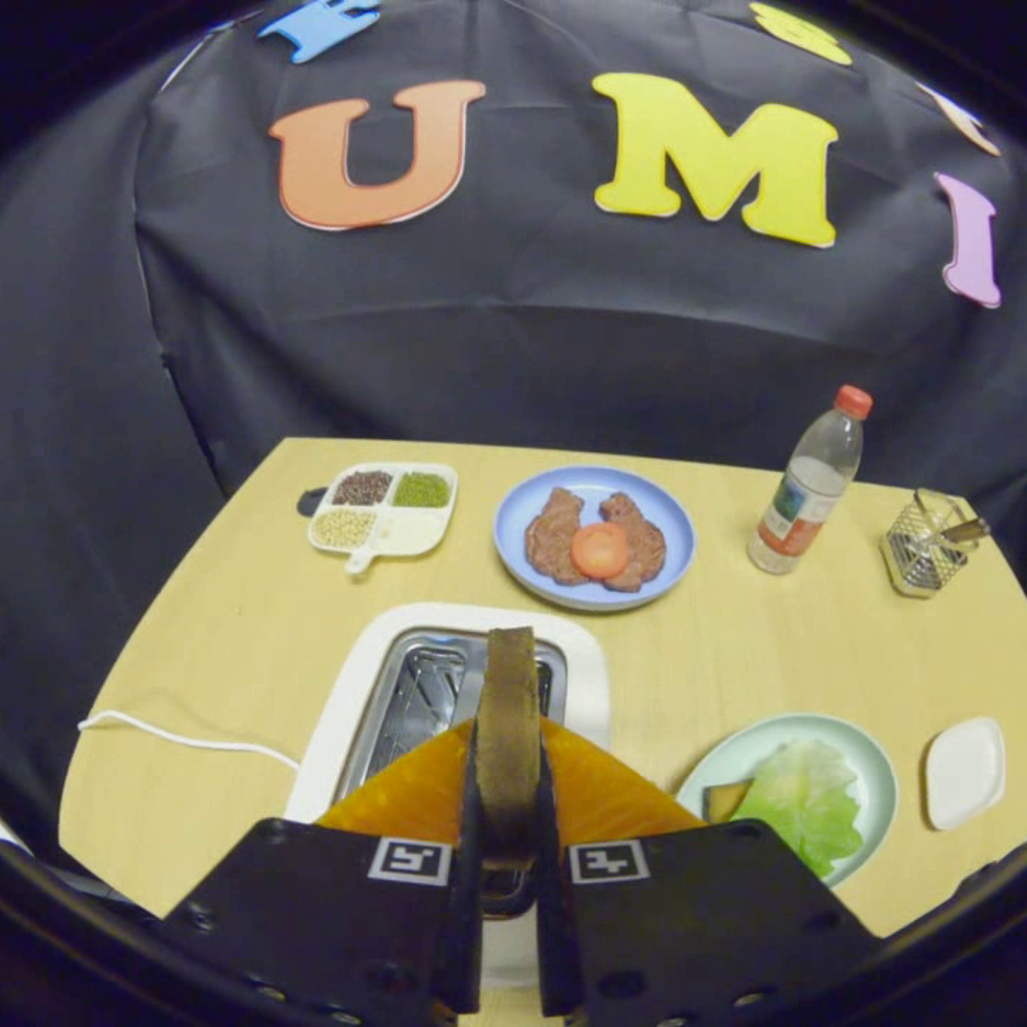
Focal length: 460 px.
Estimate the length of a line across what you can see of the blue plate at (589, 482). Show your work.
True size ~ 21.3 cm
Opposite edges: (494, 539), (695, 539)
Size in pixels = 695 - 494 = 201 px
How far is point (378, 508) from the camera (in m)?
0.49
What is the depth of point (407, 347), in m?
0.62
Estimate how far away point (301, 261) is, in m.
0.51
